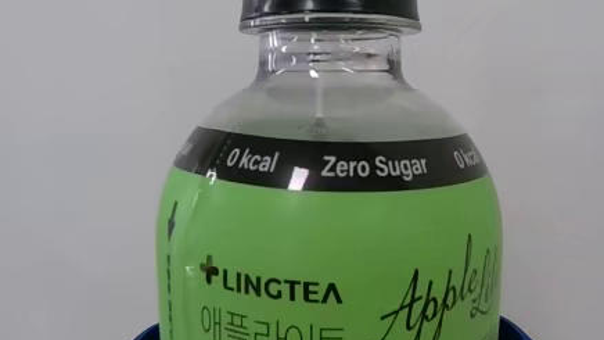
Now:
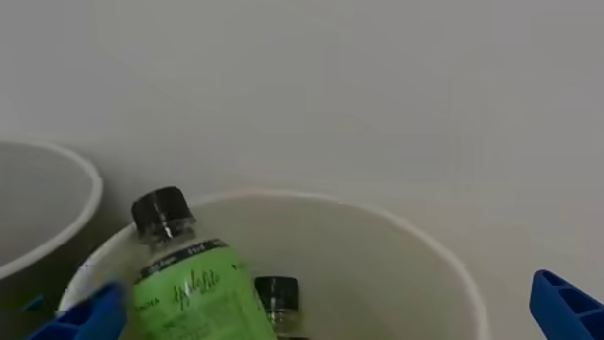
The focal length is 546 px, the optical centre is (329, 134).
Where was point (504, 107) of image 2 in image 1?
out of view
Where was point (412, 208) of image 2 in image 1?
out of view
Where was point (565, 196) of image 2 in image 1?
out of view
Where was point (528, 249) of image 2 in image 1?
out of view
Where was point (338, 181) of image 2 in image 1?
out of view
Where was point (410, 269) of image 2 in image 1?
out of view
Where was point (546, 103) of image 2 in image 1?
out of view
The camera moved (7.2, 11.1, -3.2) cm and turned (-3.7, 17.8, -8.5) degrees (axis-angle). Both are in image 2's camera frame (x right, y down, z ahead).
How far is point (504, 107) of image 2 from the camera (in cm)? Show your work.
Match in image 1: out of view, so can't triangulate
Depth ≈ 31.7 cm
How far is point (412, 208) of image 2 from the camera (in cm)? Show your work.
Match in image 1: out of view, so can't triangulate
Depth ≈ 35.0 cm
